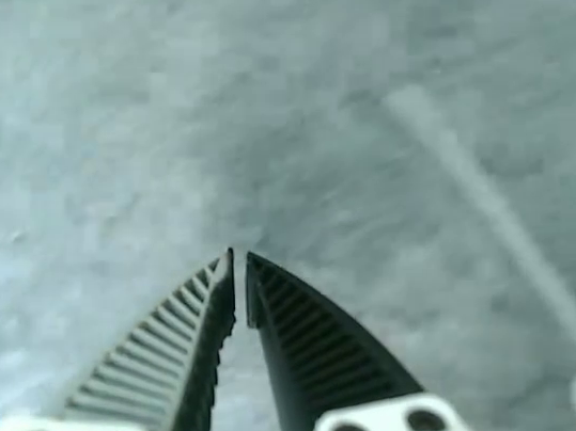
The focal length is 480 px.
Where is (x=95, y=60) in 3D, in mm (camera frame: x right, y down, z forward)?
(-49, -39, 122)

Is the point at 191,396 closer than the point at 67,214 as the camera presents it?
Yes

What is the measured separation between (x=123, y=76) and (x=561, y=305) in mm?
132

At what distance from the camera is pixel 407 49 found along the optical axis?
118 mm

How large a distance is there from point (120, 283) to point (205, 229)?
3.0cm

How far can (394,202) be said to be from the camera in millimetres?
128

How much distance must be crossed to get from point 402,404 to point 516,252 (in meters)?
0.071

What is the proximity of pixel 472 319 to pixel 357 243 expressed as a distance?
39 millimetres

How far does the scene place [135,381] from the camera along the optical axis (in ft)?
0.286

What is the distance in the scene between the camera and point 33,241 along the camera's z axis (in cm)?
13.5

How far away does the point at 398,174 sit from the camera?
0.414ft

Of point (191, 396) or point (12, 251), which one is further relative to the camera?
point (12, 251)

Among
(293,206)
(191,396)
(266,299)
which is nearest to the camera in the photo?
(191,396)

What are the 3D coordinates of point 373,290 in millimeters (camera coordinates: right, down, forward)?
(24, 21, 135)

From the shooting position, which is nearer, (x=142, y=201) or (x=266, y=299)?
(x=266, y=299)

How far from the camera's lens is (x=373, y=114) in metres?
0.122

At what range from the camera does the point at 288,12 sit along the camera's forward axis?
11.7 centimetres

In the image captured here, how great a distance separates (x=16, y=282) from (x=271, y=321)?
0.272ft

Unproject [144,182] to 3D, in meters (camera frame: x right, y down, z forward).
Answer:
(-0.039, -0.009, 0.129)

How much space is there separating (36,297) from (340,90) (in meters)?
0.104

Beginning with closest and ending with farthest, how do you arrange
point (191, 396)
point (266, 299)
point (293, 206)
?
point (191, 396) < point (266, 299) < point (293, 206)

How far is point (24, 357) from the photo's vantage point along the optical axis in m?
0.145

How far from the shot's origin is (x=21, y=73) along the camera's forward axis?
0.123m
